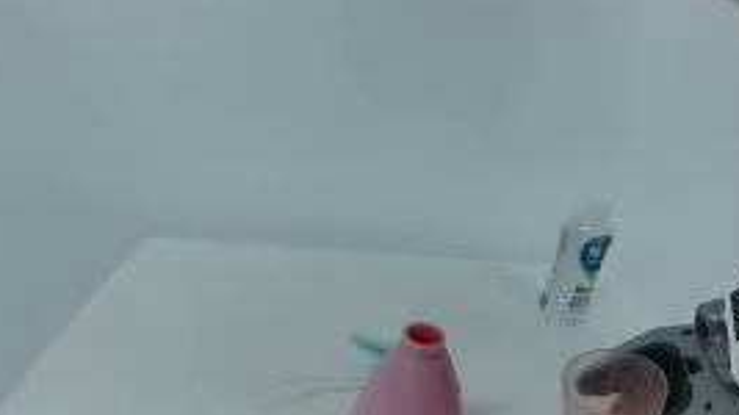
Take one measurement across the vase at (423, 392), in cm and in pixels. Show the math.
Actual size ≈ 6.5 cm
Edge pixels: (356, 397), (461, 390)
Apparent size = √((461 − 356)² + (397 − 390)²) = 105 px
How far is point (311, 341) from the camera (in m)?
0.446
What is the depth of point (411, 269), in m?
0.639
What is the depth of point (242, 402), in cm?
35.1
